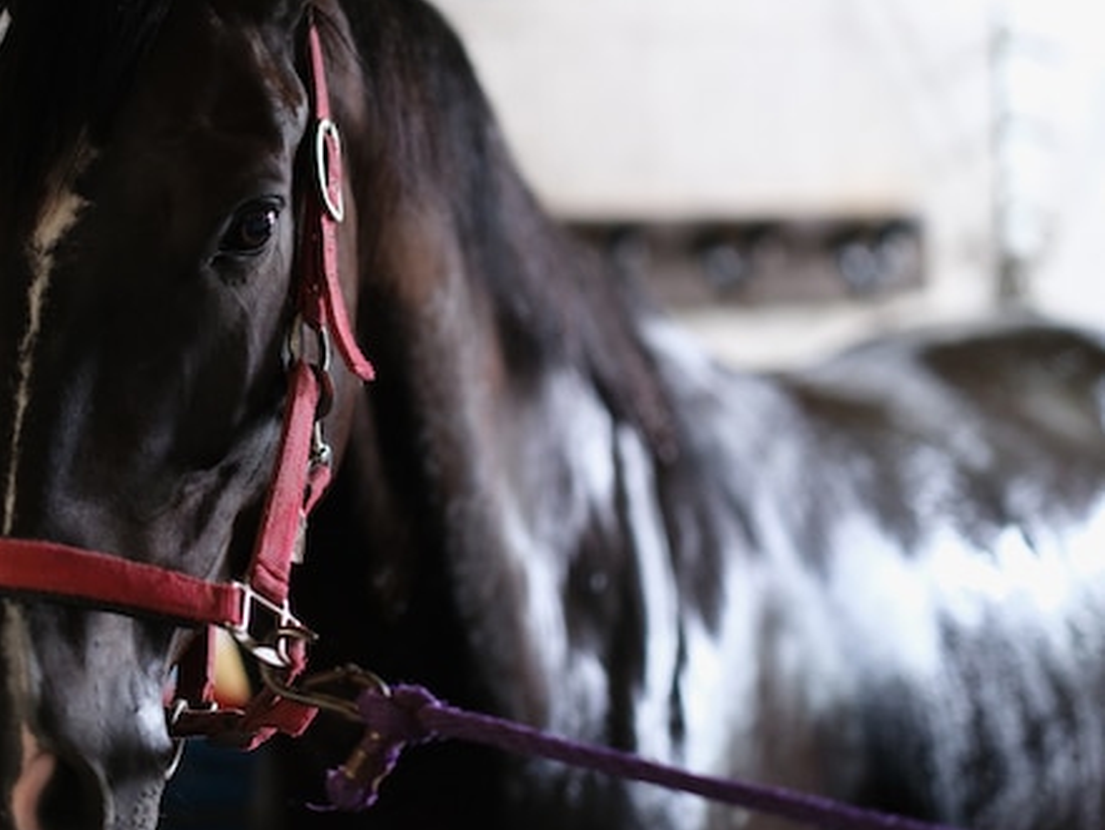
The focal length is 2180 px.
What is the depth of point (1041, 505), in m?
1.999
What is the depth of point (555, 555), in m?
1.569
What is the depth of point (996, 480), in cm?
199.2
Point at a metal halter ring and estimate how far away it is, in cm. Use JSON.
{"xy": [324, 164], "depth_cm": 136.1}
